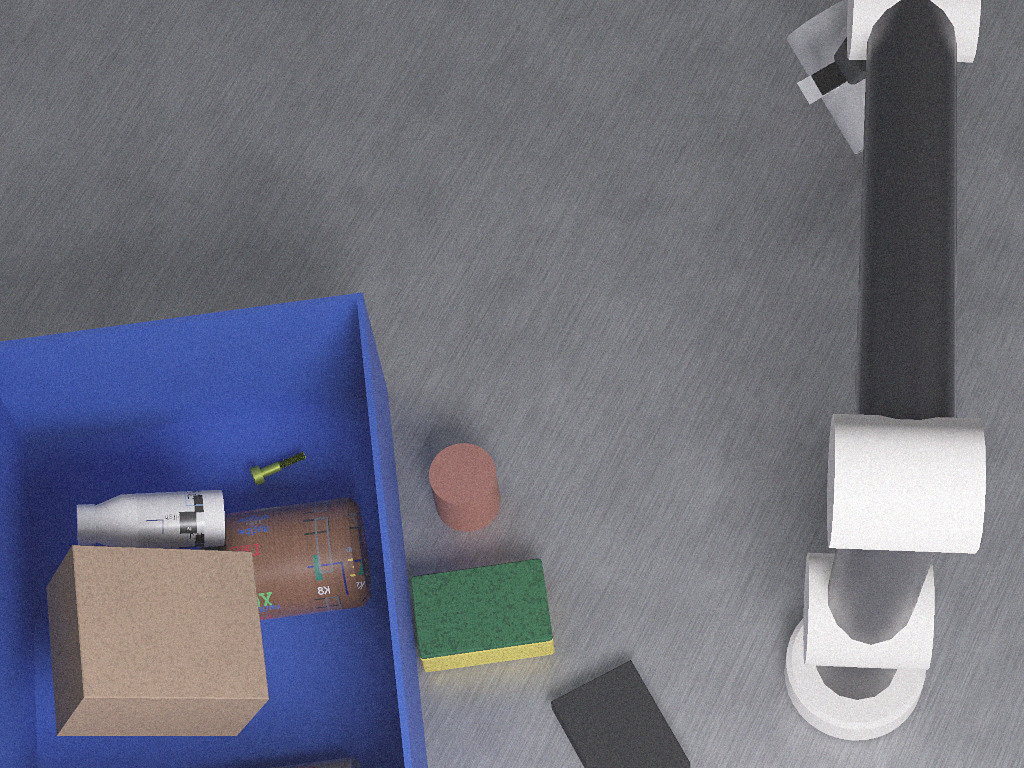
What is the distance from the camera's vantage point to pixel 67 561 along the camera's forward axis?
163.6cm

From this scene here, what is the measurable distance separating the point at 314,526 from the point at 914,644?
1.498ft

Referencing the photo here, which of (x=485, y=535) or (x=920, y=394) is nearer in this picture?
(x=920, y=394)

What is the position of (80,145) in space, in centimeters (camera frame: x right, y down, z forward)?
(-37.4, -20.7, 200.7)

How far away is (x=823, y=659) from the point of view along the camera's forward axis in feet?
5.29

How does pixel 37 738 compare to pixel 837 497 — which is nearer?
pixel 837 497

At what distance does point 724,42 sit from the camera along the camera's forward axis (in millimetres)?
2012

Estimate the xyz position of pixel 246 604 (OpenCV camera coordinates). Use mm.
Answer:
(-190, 158, 1661)

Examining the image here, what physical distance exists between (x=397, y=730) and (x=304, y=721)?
72mm

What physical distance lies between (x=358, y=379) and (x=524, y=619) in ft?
0.80

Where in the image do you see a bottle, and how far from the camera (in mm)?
(154,520), 1704 mm

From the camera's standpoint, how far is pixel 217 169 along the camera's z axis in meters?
1.99

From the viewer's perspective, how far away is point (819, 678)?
1721 mm

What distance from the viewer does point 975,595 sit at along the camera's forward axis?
5.834ft

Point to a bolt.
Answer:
(274,468)

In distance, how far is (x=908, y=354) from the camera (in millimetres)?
1386

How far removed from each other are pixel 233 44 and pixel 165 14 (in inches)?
2.82

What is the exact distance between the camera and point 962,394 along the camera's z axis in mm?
1852

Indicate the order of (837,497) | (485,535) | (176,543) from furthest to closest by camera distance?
1. (485,535)
2. (176,543)
3. (837,497)
